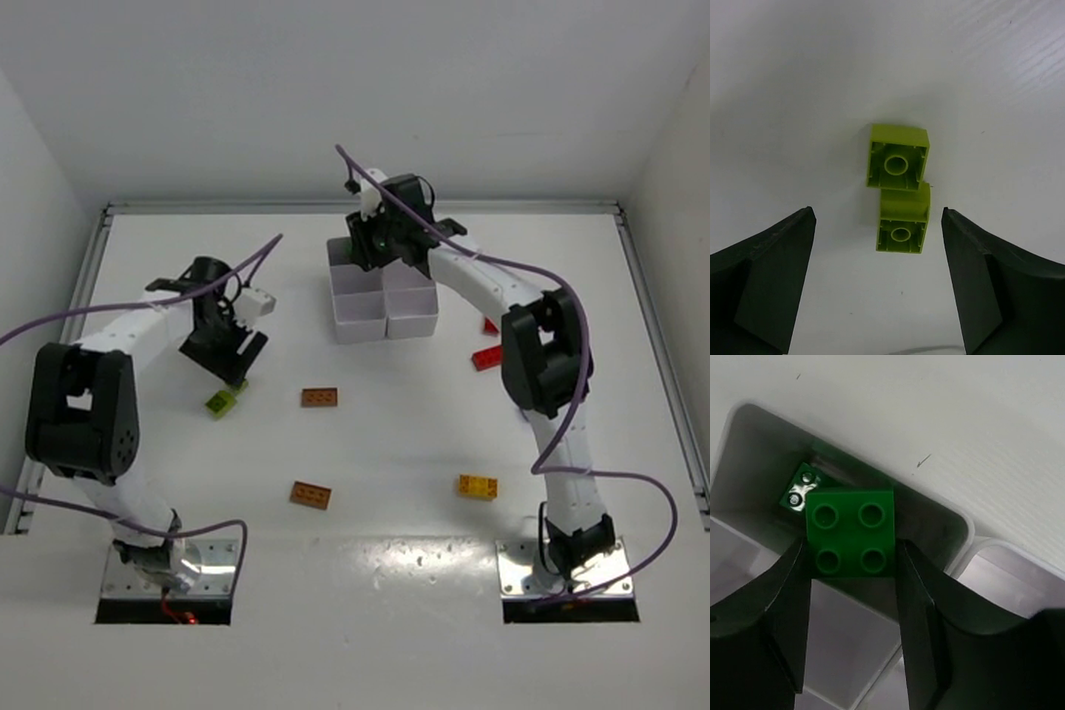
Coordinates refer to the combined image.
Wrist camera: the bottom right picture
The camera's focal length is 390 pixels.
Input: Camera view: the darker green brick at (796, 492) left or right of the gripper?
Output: left
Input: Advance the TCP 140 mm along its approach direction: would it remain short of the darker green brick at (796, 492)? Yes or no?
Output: no
